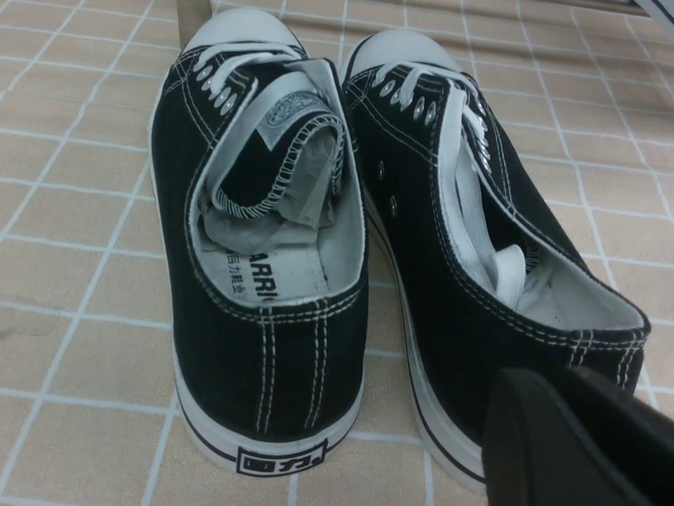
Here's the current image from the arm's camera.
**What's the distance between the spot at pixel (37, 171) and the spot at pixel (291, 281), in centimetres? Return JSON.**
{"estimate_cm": 16.0}

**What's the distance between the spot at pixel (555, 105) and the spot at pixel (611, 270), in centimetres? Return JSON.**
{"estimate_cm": 15.4}

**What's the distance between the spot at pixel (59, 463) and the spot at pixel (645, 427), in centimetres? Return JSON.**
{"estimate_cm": 18.9}

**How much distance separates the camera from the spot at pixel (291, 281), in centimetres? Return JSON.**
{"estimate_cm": 25.8}

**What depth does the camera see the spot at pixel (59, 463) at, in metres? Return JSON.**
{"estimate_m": 0.214}

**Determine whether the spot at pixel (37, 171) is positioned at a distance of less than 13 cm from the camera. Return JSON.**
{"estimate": false}

